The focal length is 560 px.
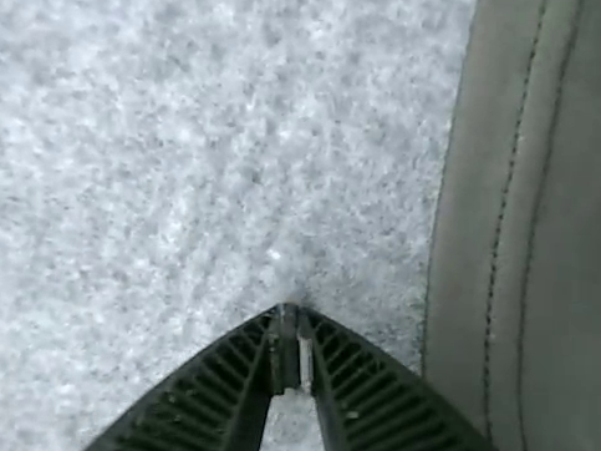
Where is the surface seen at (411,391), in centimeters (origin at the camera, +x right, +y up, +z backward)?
(1.9, -2.8, -9.4)

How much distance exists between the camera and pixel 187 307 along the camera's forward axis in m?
0.121

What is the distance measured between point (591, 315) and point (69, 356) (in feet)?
0.362

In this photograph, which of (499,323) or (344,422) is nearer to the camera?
(344,422)

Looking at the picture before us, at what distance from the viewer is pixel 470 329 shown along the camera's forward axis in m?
0.114

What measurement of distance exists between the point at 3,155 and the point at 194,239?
0.139ft

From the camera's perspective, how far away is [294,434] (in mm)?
124

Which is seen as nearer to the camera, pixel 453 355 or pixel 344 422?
pixel 344 422

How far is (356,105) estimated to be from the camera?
11.2cm

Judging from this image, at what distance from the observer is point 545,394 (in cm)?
11.6

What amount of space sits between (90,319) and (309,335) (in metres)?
0.049

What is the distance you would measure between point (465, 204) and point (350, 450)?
5.2 centimetres

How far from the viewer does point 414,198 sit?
0.114 m

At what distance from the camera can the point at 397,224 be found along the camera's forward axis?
0.379 ft

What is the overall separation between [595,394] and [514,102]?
0.205ft

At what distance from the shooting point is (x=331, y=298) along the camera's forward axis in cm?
11.9

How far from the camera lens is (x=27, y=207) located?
0.120 metres

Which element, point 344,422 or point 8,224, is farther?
point 8,224

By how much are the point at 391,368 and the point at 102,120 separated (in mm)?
74

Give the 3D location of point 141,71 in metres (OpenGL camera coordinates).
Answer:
(-0.031, 0.030, -0.113)

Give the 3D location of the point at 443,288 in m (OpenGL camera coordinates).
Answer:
(0.029, -0.013, -0.113)
